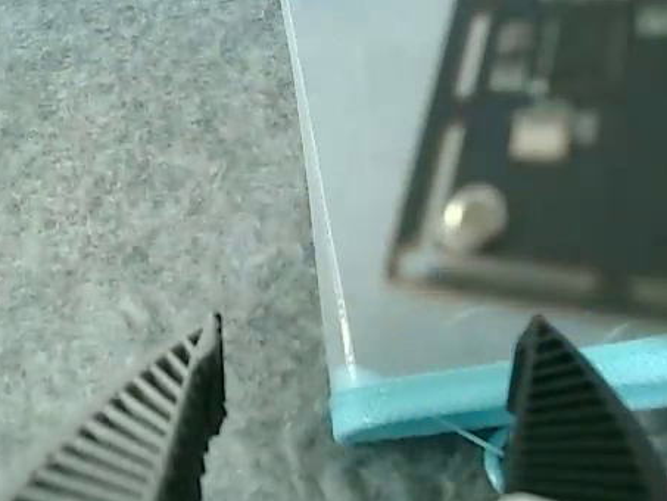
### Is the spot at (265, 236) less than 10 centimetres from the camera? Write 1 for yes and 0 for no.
0

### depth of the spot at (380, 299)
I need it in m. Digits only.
0.18

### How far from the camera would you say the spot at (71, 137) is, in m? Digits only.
0.21

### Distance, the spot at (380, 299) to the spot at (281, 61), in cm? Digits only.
8

